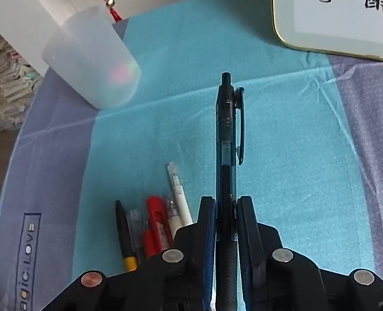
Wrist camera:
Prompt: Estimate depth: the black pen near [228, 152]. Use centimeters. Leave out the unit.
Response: 13.2

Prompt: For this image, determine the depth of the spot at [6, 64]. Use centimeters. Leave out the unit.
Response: 85.0

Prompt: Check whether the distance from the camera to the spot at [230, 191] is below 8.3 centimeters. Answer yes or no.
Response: No

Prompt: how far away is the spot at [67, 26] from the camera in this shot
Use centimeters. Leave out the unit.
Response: 24.4

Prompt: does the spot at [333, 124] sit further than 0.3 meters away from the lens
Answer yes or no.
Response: No

